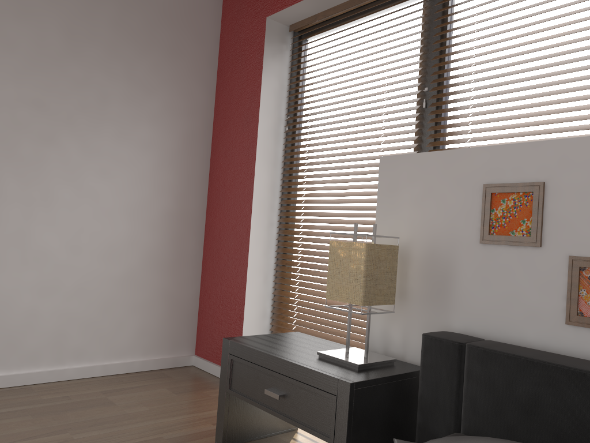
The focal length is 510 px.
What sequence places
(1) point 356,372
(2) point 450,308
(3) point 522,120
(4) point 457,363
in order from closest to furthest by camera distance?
(4) point 457,363, (1) point 356,372, (2) point 450,308, (3) point 522,120

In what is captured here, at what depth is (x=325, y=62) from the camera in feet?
9.12

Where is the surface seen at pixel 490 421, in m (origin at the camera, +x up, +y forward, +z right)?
(-0.57, 1.45, 0.56)

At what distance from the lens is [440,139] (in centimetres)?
225

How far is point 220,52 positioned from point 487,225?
88.3 inches

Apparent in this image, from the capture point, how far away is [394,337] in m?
1.96

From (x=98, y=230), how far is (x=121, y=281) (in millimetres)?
323

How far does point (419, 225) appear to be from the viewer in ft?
6.28

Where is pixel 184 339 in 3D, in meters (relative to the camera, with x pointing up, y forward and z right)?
(-0.74, 3.20, -0.69)

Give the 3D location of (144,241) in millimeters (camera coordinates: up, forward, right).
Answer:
(-121, 3016, -886)

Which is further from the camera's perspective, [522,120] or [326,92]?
[326,92]

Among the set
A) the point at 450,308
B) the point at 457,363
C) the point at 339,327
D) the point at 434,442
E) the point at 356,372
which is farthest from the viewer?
the point at 339,327

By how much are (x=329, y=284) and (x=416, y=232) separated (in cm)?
39

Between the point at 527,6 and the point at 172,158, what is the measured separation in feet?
6.75

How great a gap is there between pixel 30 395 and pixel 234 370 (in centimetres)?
117

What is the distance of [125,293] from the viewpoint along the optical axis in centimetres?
295

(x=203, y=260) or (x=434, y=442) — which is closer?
(x=434, y=442)

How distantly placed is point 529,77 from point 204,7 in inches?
83.6

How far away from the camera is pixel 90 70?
2793 millimetres

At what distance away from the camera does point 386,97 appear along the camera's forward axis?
2.46m

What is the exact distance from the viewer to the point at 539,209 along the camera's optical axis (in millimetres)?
1572

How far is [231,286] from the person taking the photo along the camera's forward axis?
300cm

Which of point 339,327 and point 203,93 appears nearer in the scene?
point 339,327
